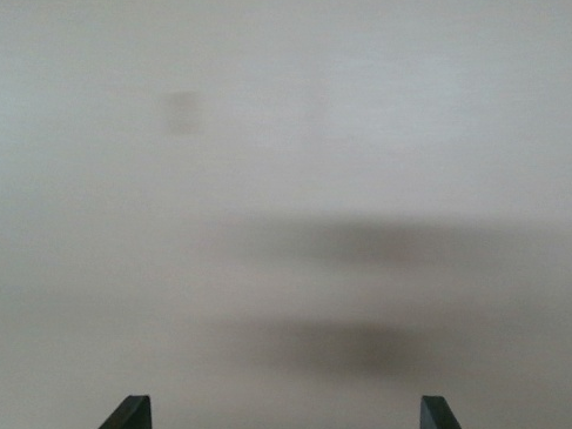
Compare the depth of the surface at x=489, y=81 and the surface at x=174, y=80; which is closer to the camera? the surface at x=489, y=81
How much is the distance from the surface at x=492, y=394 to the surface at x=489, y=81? 8.5 in
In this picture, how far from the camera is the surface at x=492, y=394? 12.2 in
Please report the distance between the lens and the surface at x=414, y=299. 12.4 in
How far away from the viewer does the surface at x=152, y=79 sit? 13.2 in
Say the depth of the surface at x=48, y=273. 14.7 in
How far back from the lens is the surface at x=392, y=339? 12.6 in
